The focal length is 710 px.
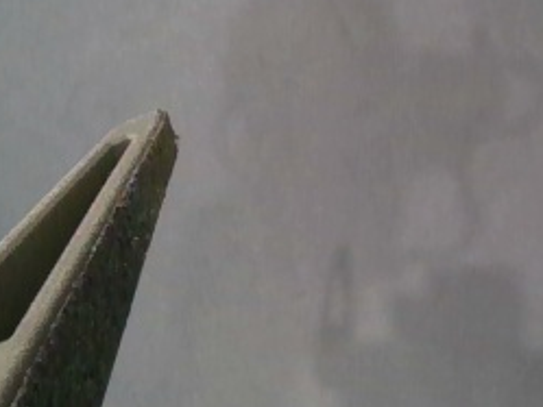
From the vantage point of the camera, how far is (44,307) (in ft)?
0.287

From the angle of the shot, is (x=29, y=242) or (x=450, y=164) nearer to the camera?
(x=29, y=242)

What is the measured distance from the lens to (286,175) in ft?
1.164

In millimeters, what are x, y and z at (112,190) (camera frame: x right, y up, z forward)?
(-22, 2, 107)

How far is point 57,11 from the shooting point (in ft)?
1.269

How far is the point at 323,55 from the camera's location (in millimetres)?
353

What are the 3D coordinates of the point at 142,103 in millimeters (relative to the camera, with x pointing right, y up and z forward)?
(-64, 52, 374)

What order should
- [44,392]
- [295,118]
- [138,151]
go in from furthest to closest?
[295,118] > [138,151] > [44,392]

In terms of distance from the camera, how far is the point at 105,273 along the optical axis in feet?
0.336

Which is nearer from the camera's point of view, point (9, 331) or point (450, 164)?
point (9, 331)

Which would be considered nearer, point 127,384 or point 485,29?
point 485,29

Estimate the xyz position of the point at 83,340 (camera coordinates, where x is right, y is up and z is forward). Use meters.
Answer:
(-0.023, -0.017, 0.095)

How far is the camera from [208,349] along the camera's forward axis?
36.0 cm

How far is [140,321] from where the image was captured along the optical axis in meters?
0.368

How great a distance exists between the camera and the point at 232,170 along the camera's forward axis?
36.1 cm

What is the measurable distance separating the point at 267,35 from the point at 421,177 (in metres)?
0.107

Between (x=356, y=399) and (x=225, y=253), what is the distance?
9.5 cm

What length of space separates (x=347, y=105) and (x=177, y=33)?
9.6 cm

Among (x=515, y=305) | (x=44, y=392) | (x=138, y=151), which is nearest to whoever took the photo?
(x=44, y=392)

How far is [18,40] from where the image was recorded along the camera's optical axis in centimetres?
39.1

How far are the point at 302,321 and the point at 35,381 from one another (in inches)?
10.75

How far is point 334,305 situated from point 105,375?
9.84 inches

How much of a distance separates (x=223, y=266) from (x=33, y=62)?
14.7 cm
